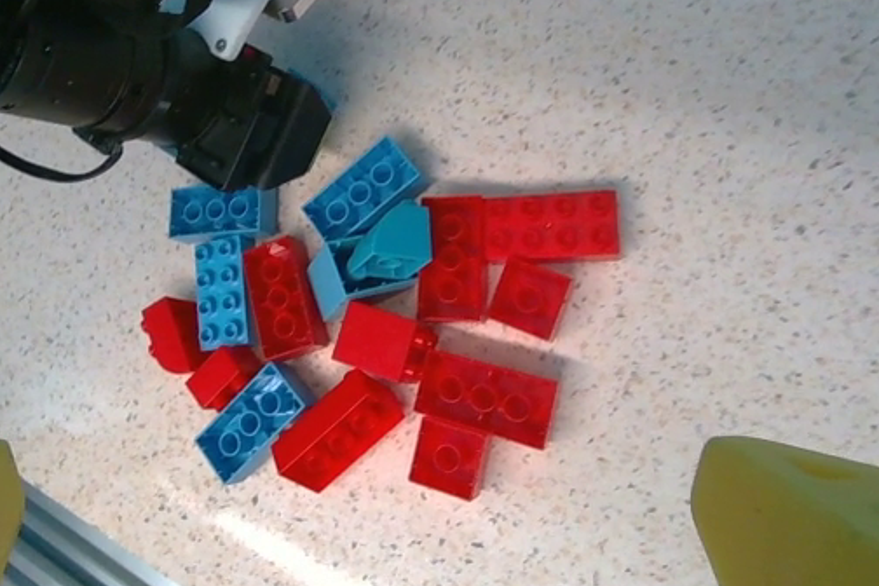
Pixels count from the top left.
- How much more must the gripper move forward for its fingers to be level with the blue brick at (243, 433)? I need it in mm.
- about 213 millimetres
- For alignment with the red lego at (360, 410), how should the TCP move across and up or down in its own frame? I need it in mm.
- right by 5 millimetres and down by 161 millimetres
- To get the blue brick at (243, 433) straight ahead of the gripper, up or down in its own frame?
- down
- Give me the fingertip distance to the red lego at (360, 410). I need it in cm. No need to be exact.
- about 25 centimetres
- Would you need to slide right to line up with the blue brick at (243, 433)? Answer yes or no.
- no
